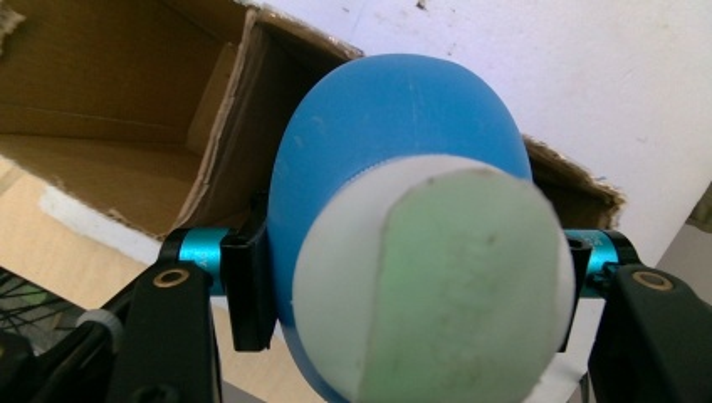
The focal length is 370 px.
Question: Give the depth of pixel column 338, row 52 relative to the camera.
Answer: The depth is 14.2 cm.

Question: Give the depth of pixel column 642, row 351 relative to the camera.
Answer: The depth is 6.1 cm.

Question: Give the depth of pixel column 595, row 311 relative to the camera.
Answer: The depth is 29.2 cm.

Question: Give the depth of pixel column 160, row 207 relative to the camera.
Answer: The depth is 17.5 cm.

